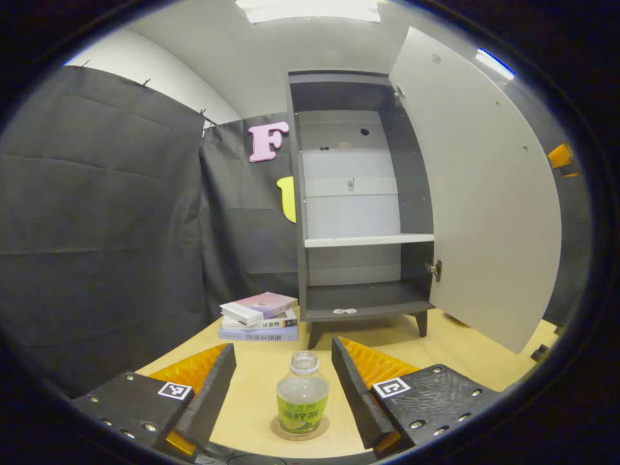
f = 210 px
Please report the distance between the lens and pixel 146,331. About 24.6 inches from the camera.
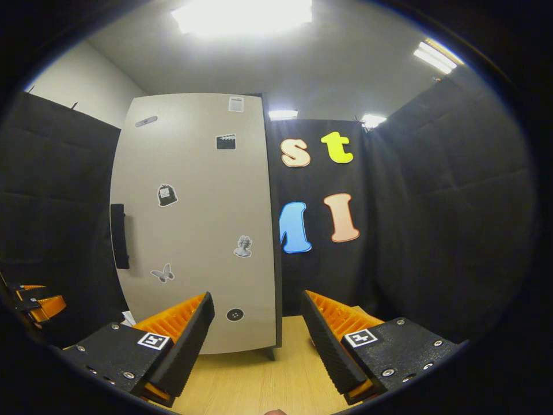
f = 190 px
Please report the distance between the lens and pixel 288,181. About 39.3 inches from the camera.
